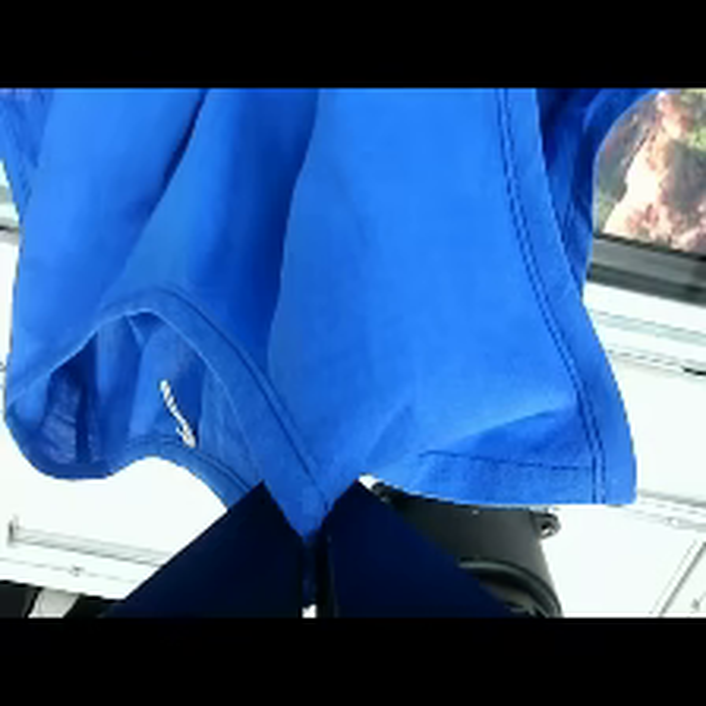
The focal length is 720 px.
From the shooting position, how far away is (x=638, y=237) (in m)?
0.373

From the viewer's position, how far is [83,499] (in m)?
0.489

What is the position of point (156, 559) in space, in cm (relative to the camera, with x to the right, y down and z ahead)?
(-10.8, 12.0, 51.5)

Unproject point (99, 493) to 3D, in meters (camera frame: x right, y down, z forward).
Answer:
(-0.139, 0.069, 0.485)

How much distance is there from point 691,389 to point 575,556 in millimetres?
139

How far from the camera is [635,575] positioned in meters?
0.492

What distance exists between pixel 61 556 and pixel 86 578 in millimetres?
25

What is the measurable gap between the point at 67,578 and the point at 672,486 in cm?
41.7

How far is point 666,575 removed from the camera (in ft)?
1.606

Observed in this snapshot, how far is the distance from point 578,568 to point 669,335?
0.178 meters

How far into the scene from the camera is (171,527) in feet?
1.628

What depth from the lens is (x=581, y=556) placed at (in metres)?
0.487

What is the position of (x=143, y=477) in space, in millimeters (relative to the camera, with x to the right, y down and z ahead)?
(-108, 57, 476)

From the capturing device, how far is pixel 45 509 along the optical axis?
49.6 cm

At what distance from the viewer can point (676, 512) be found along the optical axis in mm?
462

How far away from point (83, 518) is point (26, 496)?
0.040 metres

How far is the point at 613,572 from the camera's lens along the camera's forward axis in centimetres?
49.2

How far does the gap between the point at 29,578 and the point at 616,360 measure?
42.6cm
